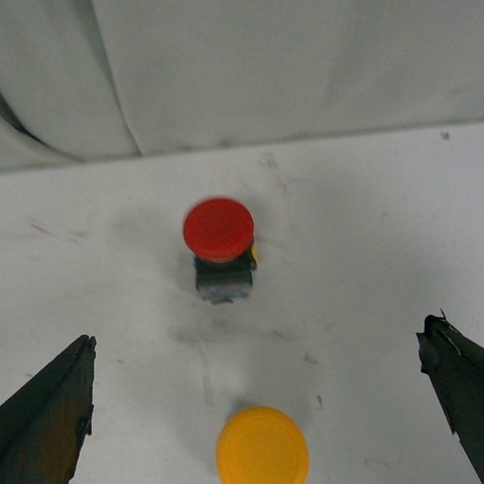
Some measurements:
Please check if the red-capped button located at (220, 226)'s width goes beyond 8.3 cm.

no

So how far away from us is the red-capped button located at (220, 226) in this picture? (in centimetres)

21.4 cm

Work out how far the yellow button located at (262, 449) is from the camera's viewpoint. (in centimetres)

16.4 cm

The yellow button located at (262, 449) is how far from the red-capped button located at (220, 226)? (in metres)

0.108 m

